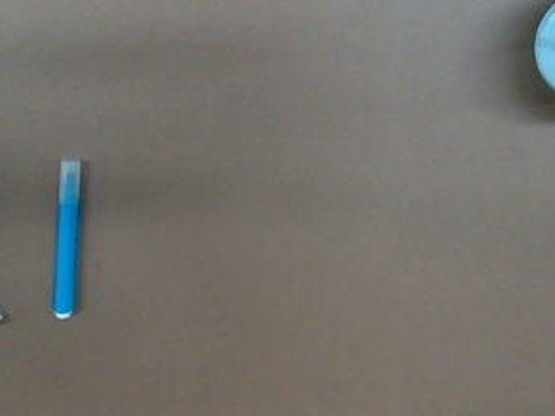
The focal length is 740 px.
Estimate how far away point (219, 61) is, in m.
0.55
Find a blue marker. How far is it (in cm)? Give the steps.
Location: (69, 179)
Opposite edges: (63, 318), (70, 160)
Size in the image = √((70 - 63)² + (318 - 160)²) = 158 px
True size ≈ 13.0 cm
Distance from the camera = focal length · true size / size in the image = 740 · 13.0 / 158 = 60.9 cm
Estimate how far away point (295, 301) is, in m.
0.59
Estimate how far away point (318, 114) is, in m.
0.55
